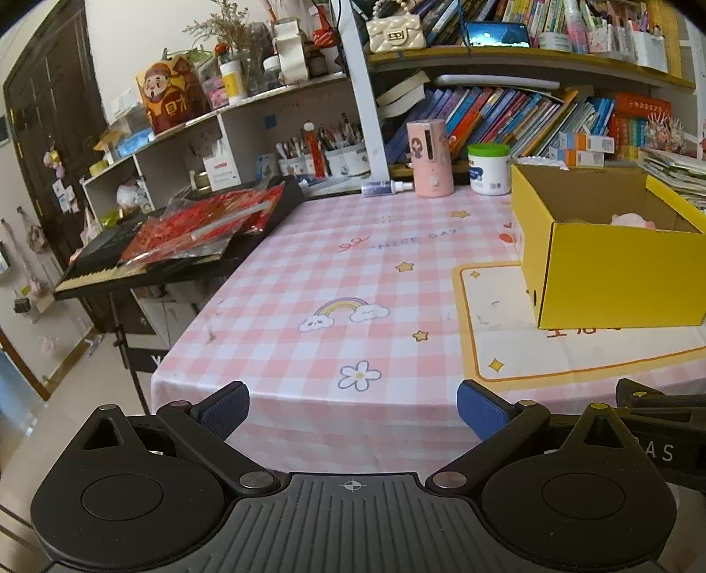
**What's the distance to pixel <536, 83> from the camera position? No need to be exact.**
Maybe 59 cm.

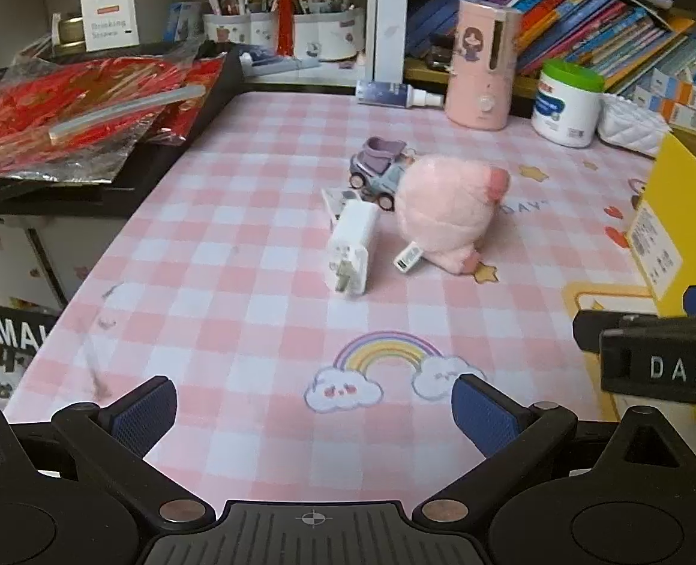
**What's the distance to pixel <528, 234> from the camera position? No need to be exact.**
Maybe 38 cm.

